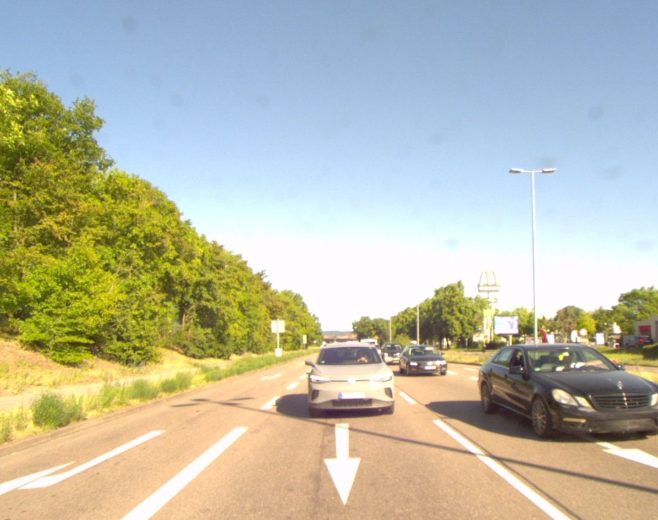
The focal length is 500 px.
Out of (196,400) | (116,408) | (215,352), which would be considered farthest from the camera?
(215,352)

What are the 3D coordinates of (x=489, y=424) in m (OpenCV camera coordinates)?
(3.21, 3.28, 9.50)

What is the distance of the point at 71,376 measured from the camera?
17751 millimetres

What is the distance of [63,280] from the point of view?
71.2 feet

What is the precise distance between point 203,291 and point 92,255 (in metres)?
16.2

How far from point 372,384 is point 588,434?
14.4 ft

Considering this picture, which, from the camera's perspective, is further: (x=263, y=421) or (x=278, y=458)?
(x=263, y=421)

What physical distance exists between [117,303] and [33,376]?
5434mm

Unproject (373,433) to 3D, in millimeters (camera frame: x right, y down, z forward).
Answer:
(849, 3260, 9011)

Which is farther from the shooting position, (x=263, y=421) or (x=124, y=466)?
(x=263, y=421)

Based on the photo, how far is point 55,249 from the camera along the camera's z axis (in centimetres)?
2374

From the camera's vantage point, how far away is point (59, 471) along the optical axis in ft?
22.9

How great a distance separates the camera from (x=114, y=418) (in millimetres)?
11339

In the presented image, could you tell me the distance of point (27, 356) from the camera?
1965cm

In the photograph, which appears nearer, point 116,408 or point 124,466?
point 124,466

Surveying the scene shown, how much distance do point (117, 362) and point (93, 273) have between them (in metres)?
5.49

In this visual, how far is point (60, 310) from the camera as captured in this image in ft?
71.3

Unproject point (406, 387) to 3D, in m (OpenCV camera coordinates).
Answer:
(2.86, 4.71, 17.91)

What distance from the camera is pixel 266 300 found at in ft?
210

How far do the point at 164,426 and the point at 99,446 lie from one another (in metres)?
2.25

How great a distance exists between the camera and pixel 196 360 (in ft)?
109

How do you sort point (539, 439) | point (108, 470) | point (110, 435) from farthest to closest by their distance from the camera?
point (110, 435), point (539, 439), point (108, 470)

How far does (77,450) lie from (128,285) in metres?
18.0
